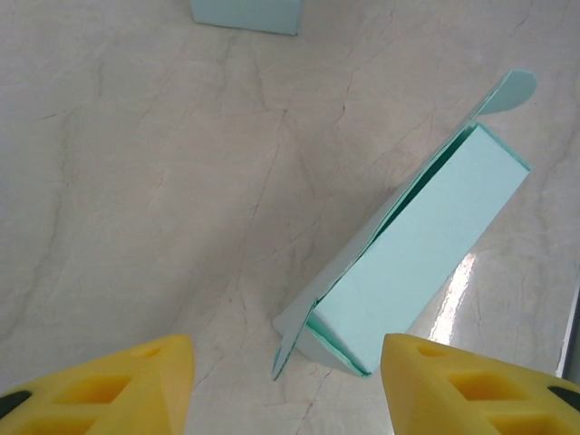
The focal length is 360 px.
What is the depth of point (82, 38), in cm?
33.2
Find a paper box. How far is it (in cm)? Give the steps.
Location: (266, 15)
Endpoints: (194, 17), (299, 17)
Size in pixels = 299 − 194 = 105 px
Real size ≈ 10.2 cm
Depth = focal length × real size ÷ size in pixels = 360 × 10.2 ÷ 105 = 35.0 cm
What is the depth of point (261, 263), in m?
0.269
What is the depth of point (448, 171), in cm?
18.7
